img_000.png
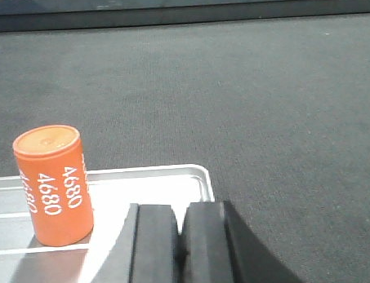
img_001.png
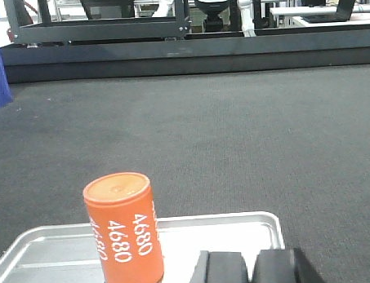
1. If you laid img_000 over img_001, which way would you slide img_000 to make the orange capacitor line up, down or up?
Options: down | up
down
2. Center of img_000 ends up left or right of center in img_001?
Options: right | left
right
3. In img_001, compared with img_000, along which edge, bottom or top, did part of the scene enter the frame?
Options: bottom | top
top
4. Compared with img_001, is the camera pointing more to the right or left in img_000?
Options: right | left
right
